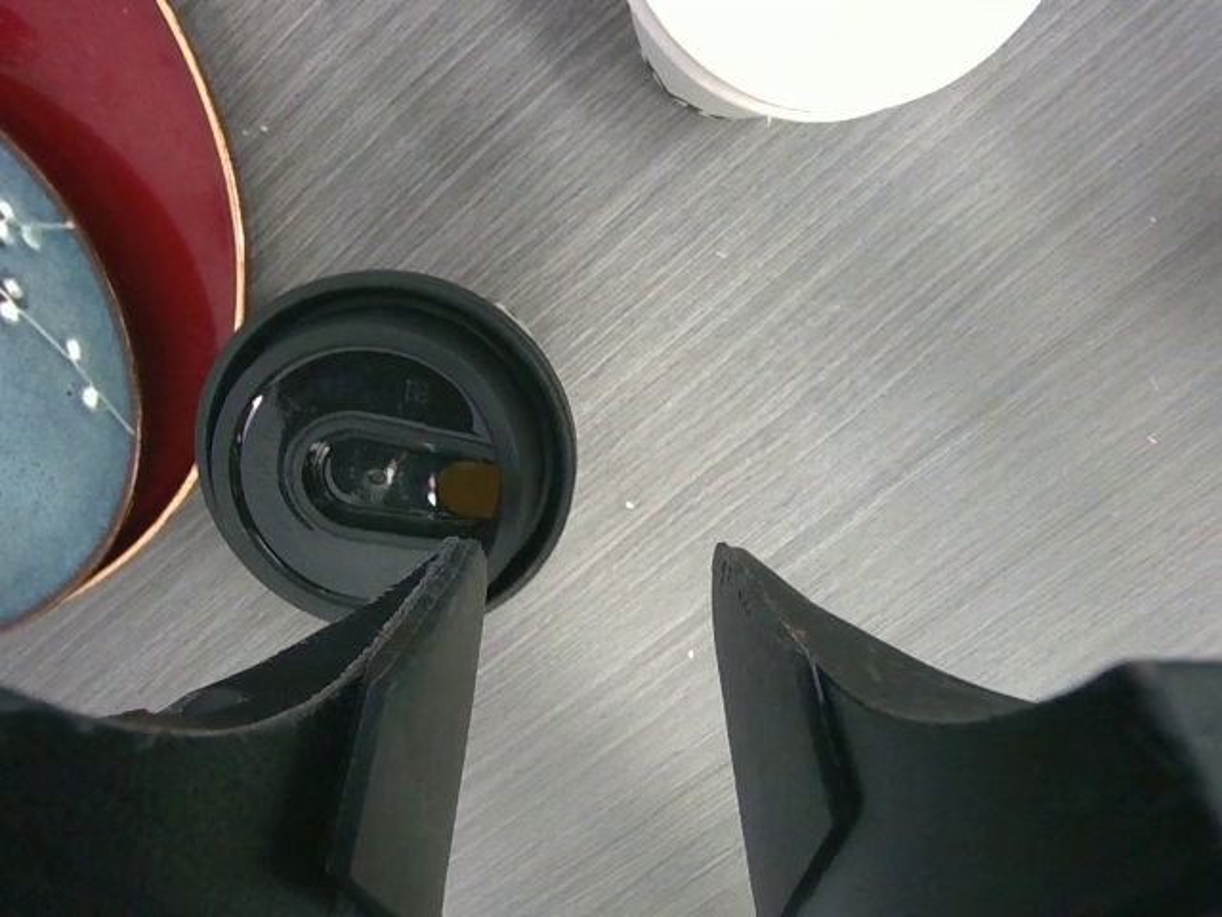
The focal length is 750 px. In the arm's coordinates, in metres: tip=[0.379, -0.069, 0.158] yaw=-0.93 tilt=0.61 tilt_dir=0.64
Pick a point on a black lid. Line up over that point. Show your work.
Black lid: at (384, 415)
Where the gripper would land: (599, 410)
Error right in the image ≈ -0.046 m
Error up in the image ≈ 0.024 m
Image right, in the arm's axes = (cos(yaw), sin(yaw)) = (cos(-0.93), sin(-0.93)) = (0.598, -0.802)
Image up, in the arm's axes = (-sin(yaw), cos(yaw)) = (0.802, 0.598)
Move = error right × image right + error up × image up = -0.046 × (0.598, -0.802) + 0.024 × (0.802, 0.598) = (-0.008, 0.051) m
New position = tip + move = (0.379, -0.069) + (-0.008, 0.051) = (0.371, -0.018) m
Length of the move = √((-0.008)² + 0.051²) = 0.052 m
Already lined up (within 0.02 m)? 0.052 ≥ 0.02, so no
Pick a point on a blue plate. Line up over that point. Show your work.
Blue plate: at (69, 411)
Where the gripper would land: (599, 410)
Error right in the image ≈ -0.187 m
Error up in the image ≈ 0.003 m
Image right, in the arm's axes = (cos(yaw), sin(yaw)) = (cos(-0.93), sin(-0.93)) = (0.598, -0.802)
Image up, in the arm's axes = (-sin(yaw), cos(yaw)) = (0.802, 0.598)
Move = error right × image right + error up × image up = -0.187 × (0.598, -0.802) + 0.003 × (0.802, 0.598) = (-0.109, 0.152) m
New position = tip + move = (0.379, -0.069) + (-0.109, 0.152) = (0.270, 0.083) m
Length of the move = √((-0.109)² + 0.152²) = 0.187 m
Already lined up (within 0.02 m)? 0.187 ≥ 0.02, so no
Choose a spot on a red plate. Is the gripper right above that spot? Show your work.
Red plate: at (104, 94)
Where the gripper would land: (599, 410)
Error right in the image ≈ -0.164 m
Error up in the image ≈ 0.108 m
Image right, in the arm's axes = (cos(yaw), sin(yaw)) = (cos(-0.93), sin(-0.93)) = (0.598, -0.802)
Image up, in the arm's axes = (-sin(yaw), cos(yaw)) = (0.802, 0.598)
Move = error right × image right + error up × image up = -0.164 × (0.598, -0.802) + 0.108 × (0.802, 0.598) = (-0.011, 0.196) m
New position = tip + move = (0.379, -0.069) + (-0.011, 0.196) = (0.368, 0.127) m
Length of the move = √((-0.011)² + 0.196²) = 0.196 m
Lined up (within 0.02 m)? 0.196 ≥ 0.02, so no
